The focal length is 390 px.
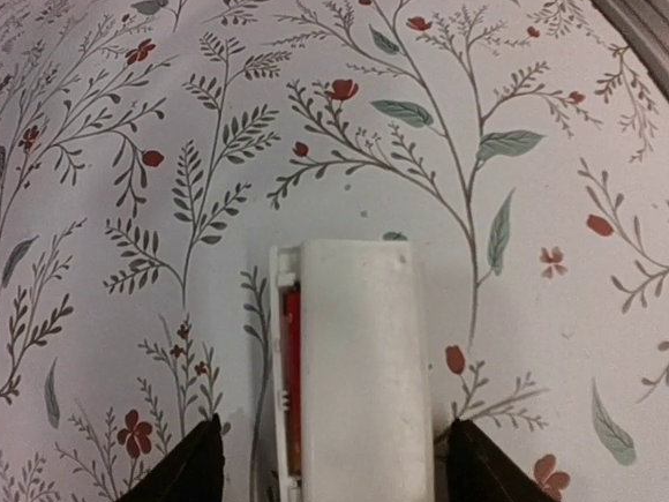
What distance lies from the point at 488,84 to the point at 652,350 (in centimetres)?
11.6

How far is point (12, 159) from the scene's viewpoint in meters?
0.155

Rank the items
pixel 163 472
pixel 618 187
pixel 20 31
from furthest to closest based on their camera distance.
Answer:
pixel 20 31 > pixel 618 187 > pixel 163 472

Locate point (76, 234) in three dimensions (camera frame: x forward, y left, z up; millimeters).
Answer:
(132, 101, 6)

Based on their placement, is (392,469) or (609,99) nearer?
(392,469)

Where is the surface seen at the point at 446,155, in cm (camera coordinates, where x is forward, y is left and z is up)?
(13.0, -3.9, 3.3)

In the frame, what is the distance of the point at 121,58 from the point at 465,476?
23.1 cm

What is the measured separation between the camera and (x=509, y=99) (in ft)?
0.450

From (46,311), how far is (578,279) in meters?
0.188

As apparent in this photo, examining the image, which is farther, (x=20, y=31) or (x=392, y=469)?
(x=20, y=31)

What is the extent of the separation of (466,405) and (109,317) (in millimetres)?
117

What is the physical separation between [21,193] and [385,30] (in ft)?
0.614

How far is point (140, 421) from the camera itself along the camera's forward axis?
4.12 inches

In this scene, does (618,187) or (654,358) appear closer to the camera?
(654,358)

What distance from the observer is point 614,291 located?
106 mm

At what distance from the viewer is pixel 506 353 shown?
0.104m

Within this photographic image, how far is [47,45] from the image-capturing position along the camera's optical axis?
0.636ft

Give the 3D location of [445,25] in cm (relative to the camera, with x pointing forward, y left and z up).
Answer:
(15.7, -5.2, 10.4)

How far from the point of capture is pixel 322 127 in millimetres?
139

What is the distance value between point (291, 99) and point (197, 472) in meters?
0.130

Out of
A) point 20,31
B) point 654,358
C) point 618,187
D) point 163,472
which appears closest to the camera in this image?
point 163,472

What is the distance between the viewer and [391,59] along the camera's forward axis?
0.150m

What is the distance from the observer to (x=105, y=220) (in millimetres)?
133
